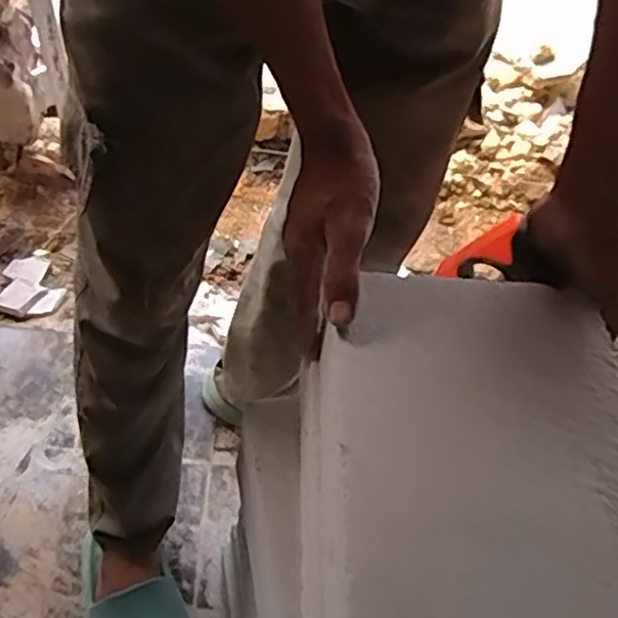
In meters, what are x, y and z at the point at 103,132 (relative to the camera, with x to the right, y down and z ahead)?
(-0.144, -0.124, 0.461)

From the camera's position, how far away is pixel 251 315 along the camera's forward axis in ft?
2.81

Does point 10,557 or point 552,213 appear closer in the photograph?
point 552,213

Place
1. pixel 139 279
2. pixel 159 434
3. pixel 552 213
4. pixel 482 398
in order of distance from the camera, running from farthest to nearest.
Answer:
pixel 159 434 > pixel 139 279 > pixel 552 213 > pixel 482 398

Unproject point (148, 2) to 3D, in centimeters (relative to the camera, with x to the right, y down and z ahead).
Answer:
(-10.1, -19.2, 41.4)

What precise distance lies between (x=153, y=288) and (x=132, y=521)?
1.132 feet

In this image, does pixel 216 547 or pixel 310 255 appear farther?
pixel 216 547

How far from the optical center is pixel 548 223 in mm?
488

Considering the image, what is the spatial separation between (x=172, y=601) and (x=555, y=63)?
1.39 m

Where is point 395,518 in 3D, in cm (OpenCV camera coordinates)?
(4.7, 11.7, 38.7)

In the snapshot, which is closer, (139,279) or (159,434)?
(139,279)

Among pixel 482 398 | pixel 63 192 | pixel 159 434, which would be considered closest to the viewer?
pixel 482 398

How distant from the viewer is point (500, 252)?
1.700 ft

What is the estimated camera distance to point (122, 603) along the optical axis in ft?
2.53

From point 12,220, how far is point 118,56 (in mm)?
1034

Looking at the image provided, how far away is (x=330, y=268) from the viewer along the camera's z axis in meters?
0.43

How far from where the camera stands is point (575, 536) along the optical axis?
0.39 m

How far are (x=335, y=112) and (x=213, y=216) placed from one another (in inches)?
6.33

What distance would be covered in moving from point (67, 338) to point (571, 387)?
2.783 ft

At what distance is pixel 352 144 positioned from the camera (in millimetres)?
434

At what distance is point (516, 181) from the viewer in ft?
5.07

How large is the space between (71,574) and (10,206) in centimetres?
82.8

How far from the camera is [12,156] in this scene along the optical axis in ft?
4.50
